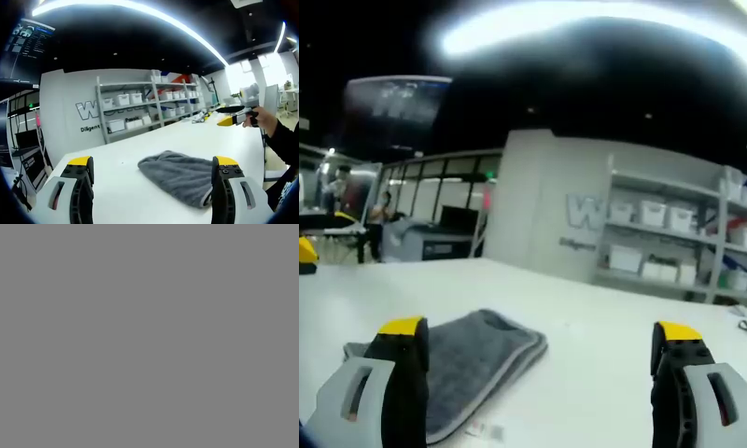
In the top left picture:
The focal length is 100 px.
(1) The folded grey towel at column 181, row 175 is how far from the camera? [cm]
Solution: 25.7
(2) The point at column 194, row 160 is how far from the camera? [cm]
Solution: 31.0
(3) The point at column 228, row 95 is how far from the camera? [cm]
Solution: 443.3
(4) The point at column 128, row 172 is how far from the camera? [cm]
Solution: 38.3
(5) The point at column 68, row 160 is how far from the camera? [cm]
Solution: 56.8
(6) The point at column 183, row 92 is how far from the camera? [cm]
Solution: 365.0
